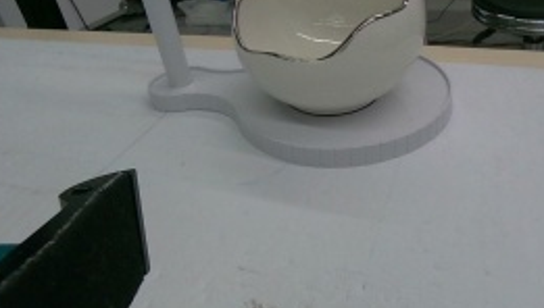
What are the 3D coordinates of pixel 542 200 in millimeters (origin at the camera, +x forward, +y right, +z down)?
(246, 156, 27)

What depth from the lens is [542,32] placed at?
3.130ft

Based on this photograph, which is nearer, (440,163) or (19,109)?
(440,163)

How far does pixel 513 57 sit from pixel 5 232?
0.441 metres

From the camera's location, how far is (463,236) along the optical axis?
0.234 metres

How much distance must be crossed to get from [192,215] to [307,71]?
0.370ft

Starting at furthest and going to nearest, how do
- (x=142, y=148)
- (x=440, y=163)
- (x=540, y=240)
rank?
(x=142, y=148) > (x=440, y=163) > (x=540, y=240)

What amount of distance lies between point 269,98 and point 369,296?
18.7 cm

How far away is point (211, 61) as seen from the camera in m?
0.457

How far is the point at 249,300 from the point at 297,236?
48 mm

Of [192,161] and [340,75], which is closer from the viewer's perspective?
[340,75]

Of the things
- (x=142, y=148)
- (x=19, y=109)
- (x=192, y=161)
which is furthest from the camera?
(x=19, y=109)

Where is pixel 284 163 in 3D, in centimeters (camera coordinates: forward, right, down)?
(31.0, 0.9, 0.7)

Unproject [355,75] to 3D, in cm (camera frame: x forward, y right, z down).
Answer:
(28.0, 5.2, -4.8)

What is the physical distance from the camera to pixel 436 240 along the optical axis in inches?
9.22

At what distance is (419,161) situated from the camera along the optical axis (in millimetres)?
292

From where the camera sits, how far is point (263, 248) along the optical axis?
0.817 ft

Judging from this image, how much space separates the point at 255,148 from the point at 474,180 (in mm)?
151

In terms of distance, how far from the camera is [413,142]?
30.0 centimetres

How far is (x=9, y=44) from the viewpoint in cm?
60.0

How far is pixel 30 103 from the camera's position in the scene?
1.467 ft

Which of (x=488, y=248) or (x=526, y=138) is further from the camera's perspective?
(x=526, y=138)

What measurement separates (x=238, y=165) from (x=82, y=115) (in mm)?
175
